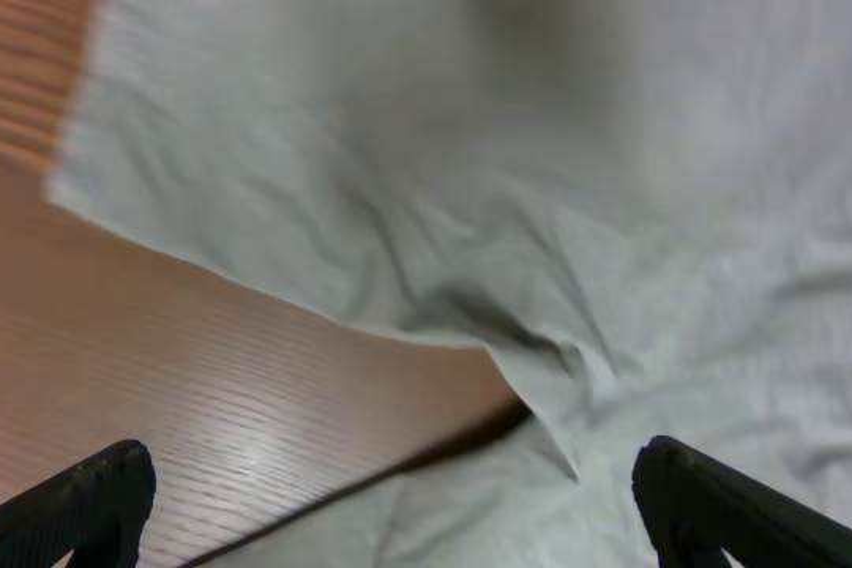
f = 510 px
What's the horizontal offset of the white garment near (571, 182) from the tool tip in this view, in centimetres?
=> Something like 9.0 centimetres to the right.
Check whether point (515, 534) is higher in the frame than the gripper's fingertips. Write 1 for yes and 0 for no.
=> 0.
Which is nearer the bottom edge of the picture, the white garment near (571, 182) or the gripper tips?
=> The gripper tips are nearer the bottom of the picture than the white garment near (571, 182).
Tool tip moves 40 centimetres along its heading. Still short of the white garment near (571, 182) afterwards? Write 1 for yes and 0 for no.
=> 0
